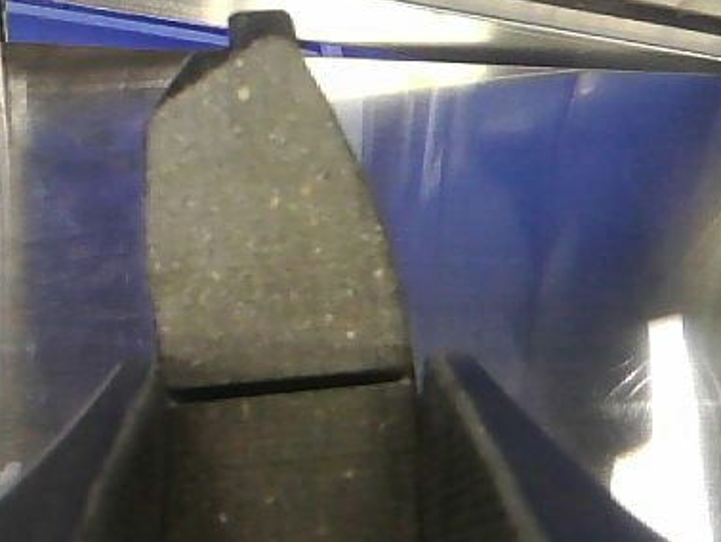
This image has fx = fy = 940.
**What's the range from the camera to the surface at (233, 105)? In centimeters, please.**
12.8 cm

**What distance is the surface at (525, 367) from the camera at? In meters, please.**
0.462 m

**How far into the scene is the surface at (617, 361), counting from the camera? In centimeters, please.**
47.7 cm

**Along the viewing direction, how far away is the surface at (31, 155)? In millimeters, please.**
473 mm

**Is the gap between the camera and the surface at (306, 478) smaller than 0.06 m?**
Nope

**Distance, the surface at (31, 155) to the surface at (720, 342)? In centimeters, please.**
36.6 cm

